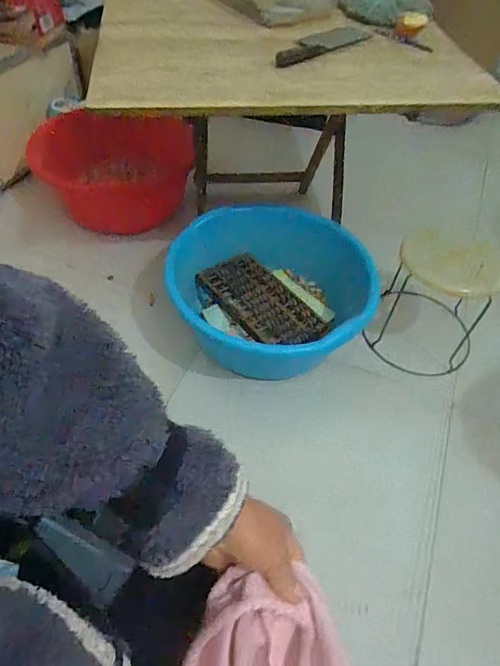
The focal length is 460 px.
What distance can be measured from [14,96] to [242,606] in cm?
146.9

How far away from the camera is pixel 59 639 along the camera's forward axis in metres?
0.310

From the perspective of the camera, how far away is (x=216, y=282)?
1.125 m

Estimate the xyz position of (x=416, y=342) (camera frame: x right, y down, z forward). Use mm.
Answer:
(451, 26, 1257)

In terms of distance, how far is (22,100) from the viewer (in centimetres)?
131.5

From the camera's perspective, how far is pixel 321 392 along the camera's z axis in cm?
107.3

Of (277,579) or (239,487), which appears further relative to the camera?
(277,579)

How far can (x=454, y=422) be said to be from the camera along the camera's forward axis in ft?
3.382

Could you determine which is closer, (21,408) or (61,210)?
(21,408)

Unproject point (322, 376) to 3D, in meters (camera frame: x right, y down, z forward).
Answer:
(0.171, 0.103, 1.092)

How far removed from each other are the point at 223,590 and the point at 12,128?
147.5cm

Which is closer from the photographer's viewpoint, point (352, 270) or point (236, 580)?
point (236, 580)

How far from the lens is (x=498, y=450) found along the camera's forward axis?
1.000 metres

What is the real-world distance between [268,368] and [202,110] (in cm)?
53.3

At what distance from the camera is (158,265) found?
1.248 meters

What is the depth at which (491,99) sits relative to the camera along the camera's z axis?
0.846 meters

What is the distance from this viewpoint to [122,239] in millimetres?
1301

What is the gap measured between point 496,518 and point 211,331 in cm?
71.6

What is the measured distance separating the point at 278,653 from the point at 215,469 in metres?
0.155

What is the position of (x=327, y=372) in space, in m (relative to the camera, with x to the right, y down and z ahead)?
(0.183, 0.093, 1.100)

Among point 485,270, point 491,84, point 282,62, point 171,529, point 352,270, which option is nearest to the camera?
point 171,529

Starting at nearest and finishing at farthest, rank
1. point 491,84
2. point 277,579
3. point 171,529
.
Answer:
1. point 171,529
2. point 277,579
3. point 491,84

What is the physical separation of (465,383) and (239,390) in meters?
0.528
